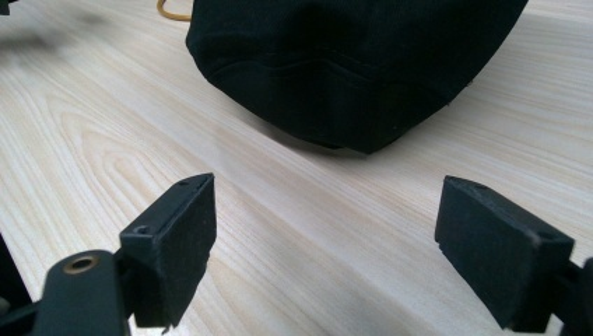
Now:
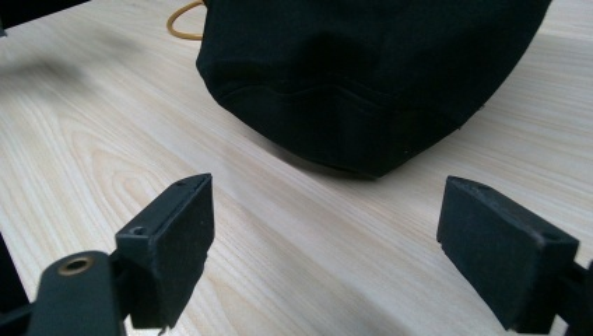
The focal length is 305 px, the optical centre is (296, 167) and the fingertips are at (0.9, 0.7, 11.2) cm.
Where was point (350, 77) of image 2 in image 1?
[338, 51]
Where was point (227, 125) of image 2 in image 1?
[217, 105]
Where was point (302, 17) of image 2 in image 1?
out of view
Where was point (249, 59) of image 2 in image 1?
[237, 33]
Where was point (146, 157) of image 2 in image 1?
[136, 137]
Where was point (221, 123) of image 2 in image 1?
[212, 104]
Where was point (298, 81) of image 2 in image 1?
[287, 55]
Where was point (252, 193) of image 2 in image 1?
[243, 172]
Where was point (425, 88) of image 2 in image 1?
[414, 63]
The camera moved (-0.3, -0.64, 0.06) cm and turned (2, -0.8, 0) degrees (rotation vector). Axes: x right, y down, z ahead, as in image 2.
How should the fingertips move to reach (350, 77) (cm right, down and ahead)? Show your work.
In image 1: (338, 51)
Lens distortion: small
Without the rotation = (338, 51) rotated by (-2, 0.8, 0) degrees = (342, 63)
Parallax in y = 63 − 77 = -14 px
Pixels from centre = 63 − 167 = -104 px
Depth = (focal length × move down − pixels from centre × move ahead) / parallax = (305 × (-0.64) − (-104) × 0.06) / (-14) = (-195.2 − (-6.24)) / (-14) = -188.96 / (-14) = 13.5 cm
Right of the camera = (x − centre x) × depth / focal length = (350 − 296) × 13.5 / 305 = 2.4 cm
Down from the camera = (y − centre y) × depth / focal length = (77 − 167) × 13.5 / 305 = -4.0 cm
From the fingertips = (right, down, depth) − fingertips = (2.4, -4.0, 13.5) − (0.9, 0.7, 11.2) = (1.5, -4.7, 2.3) cm
Between the fingers? no
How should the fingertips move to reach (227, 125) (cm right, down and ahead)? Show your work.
In image 1: (217, 105)
Lens distortion: small
Without the rotation = (217, 105) rotated by (-2, 0.8, 0) degrees = (222, 116)
Parallax in y = 116 − 125 = -9 px, too small to triangulate
Depth ≈ 23.4 cm
Right of the camera = (x − centre x) × depth / focal length = (227 − 296) × 23.4 / 305 = -5.3 cm
Down from the camera = (y − centre y) × depth / focal length = (125 − 167) × 23.4 / 305 = -3.2 cm
From the fingertips = (right, down, depth) − fingertips = (-5.3, -3.2, 23.4) − (0.9, 0.7, 11.2) = (-6.2, -3.9, 12.2) cm
Between the fingers? no
